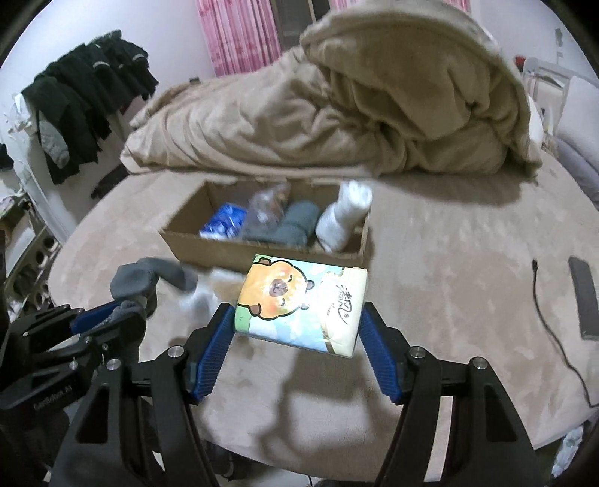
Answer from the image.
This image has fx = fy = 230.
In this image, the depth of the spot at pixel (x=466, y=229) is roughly 28 cm.
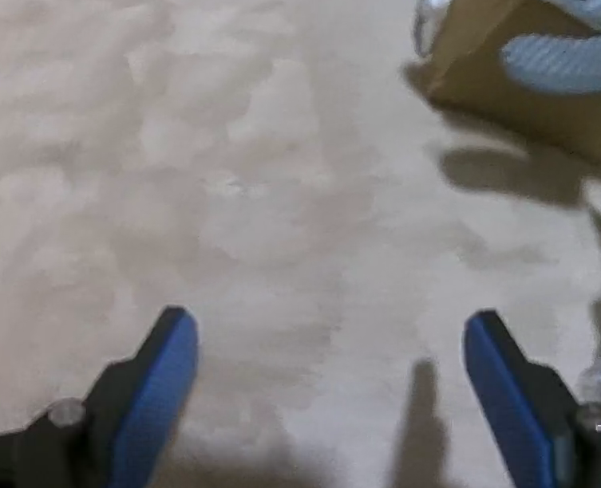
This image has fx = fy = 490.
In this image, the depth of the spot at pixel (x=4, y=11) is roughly 17 cm.
